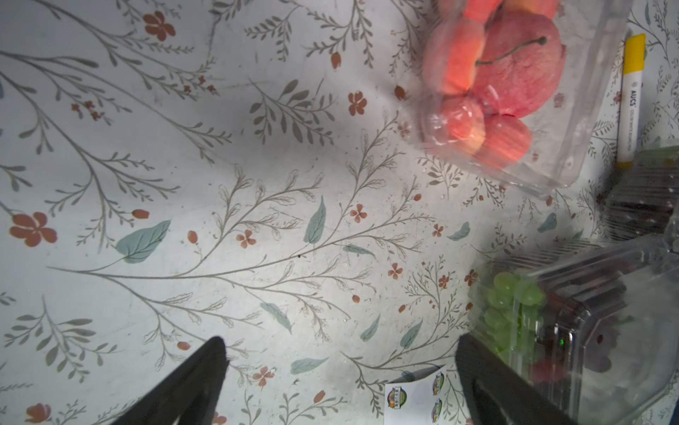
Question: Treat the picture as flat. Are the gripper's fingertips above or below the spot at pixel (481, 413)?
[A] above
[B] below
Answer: A

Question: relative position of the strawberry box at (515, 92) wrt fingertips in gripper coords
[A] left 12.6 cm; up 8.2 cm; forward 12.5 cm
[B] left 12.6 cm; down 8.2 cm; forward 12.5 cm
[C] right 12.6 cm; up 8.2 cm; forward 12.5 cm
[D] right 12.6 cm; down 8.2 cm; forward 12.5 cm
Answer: C

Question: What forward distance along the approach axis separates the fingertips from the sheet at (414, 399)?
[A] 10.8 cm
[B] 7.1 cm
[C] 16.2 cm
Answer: B

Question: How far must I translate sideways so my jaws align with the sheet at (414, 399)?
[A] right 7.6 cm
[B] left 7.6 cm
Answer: A

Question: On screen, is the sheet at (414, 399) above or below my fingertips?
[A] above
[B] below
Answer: B

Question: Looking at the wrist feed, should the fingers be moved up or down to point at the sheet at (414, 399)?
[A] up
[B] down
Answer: B

